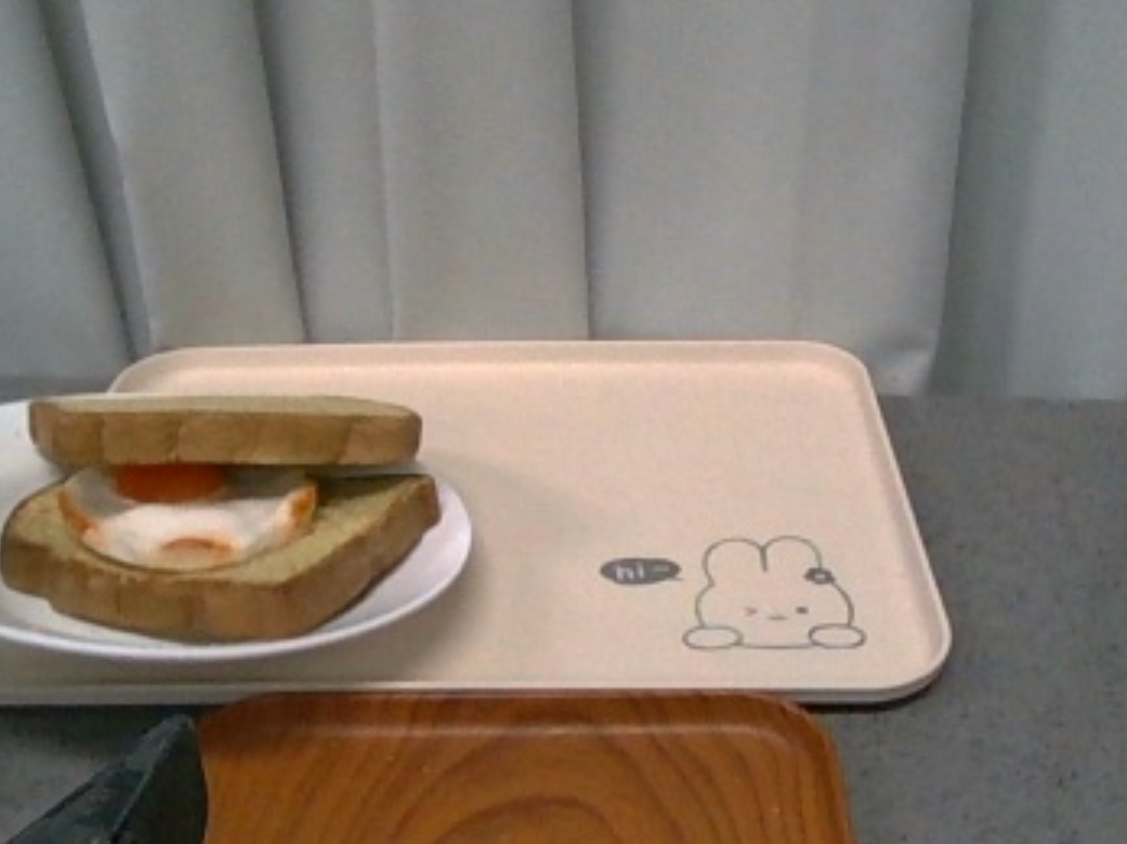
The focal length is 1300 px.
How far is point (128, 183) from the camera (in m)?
0.616
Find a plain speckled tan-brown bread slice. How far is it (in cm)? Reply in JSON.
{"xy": [79, 430], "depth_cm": 46.2}
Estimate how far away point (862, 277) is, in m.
0.639
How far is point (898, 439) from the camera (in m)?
0.616
